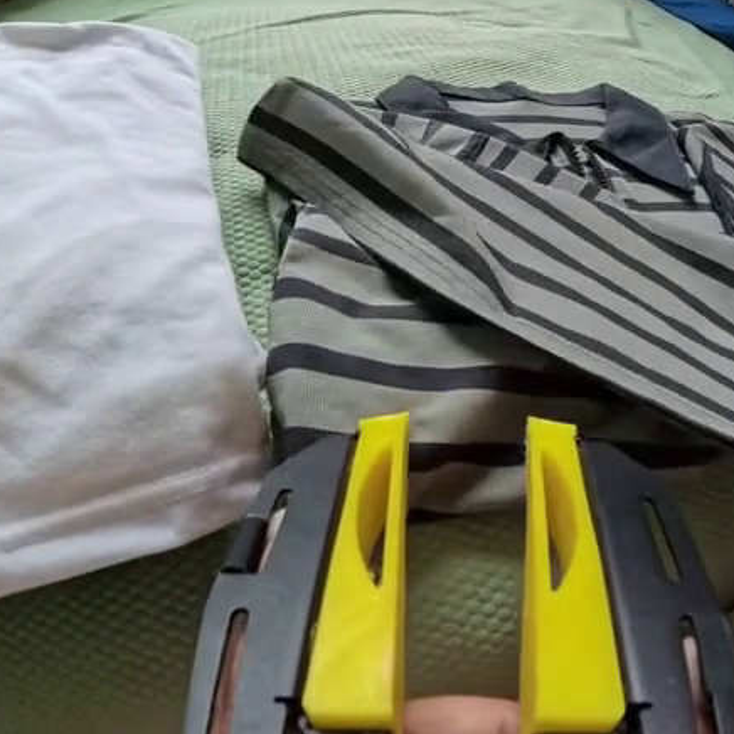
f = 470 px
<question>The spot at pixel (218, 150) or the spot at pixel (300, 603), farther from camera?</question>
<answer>The spot at pixel (218, 150).</answer>
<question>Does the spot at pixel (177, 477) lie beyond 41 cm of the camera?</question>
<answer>No.</answer>
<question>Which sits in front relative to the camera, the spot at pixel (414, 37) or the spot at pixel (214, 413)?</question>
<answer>The spot at pixel (214, 413).</answer>
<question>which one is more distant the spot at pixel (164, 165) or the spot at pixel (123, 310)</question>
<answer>The spot at pixel (164, 165).</answer>
